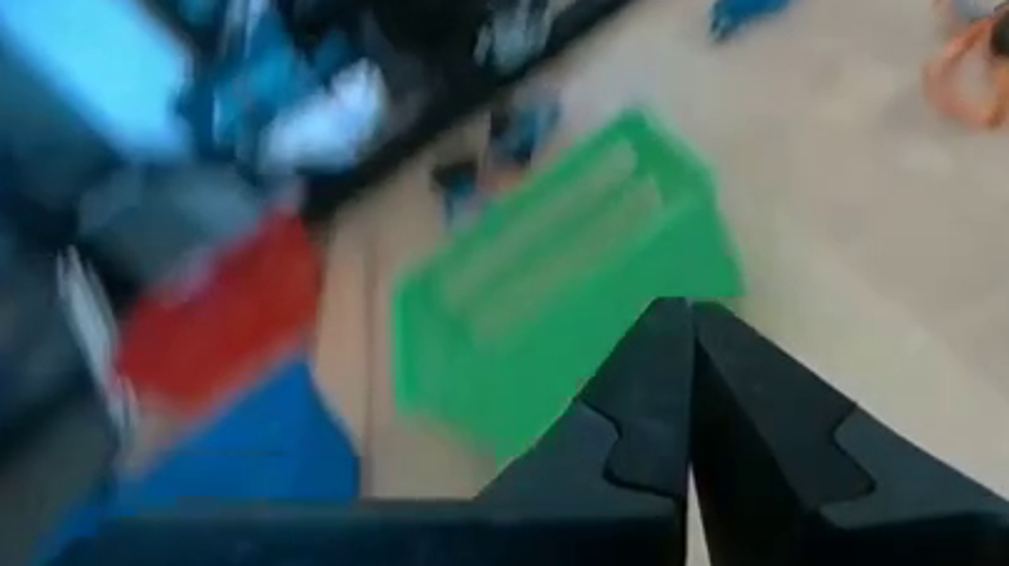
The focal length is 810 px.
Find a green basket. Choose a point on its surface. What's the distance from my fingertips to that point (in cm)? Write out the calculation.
Where the fingertips would meet: pixel (695, 330), depth ≈ 10.9 cm
Green basket: pixel (606, 270), depth ≈ 30.3 cm
Forward = object depth - fingertip depth = 30.3 - 10.9 = 19.4 cm
Right of the fingertips ≈ -1.5 cm
Down from the fingertips ≈ 1.1 cm
Total distance = sqrt(forward^2 + right^2 + down^2) = sqrt(19.4^2 + (-1.5)^2 + 1.1^2) = 19.5 cm
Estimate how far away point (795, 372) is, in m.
0.08
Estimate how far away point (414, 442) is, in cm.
38.6
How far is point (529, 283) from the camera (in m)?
0.41
